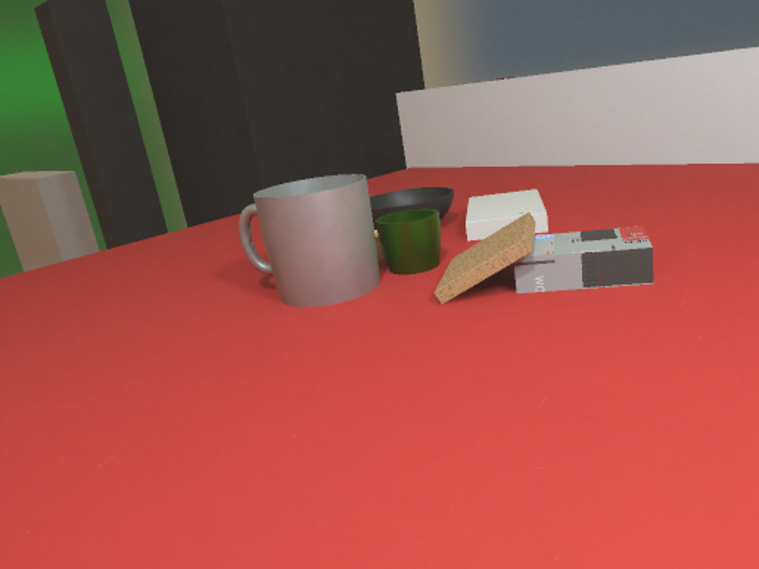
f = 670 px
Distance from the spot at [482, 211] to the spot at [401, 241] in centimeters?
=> 15.9
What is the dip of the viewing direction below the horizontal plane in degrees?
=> 16
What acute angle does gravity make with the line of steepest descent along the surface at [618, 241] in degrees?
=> 90
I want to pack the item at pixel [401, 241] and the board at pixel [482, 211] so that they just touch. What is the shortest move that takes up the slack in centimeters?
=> 6.1
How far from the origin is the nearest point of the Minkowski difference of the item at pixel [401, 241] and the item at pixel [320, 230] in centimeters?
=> 0.8
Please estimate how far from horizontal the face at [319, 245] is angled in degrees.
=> 88
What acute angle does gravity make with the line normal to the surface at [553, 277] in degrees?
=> 90
